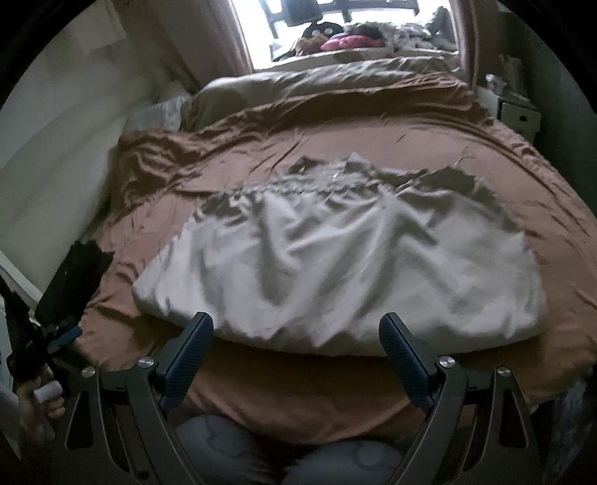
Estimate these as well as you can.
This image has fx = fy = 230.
Need depth of the surface at (108, 226) from the camera. Tell me briefly.
I'd estimate 833 mm.
What distance separates the surface at (97, 216) from the camera? Tell me briefly.
That's 802 mm.
How far do you reckon the surface at (123, 116) is from the surface at (201, 116)? Tell me briefly.
That's roughly 524 mm.
For this image, is the camera closer to the surface at (247, 101) or not, when compared with the surface at (177, 175)? Yes or no?
no
From where this photo was taken, how far away is the surface at (123, 116)? Tell me briefly.
926 mm or so.
The surface at (108, 226) and the surface at (177, 175): distance? Tell me briefly.
428 mm or so.
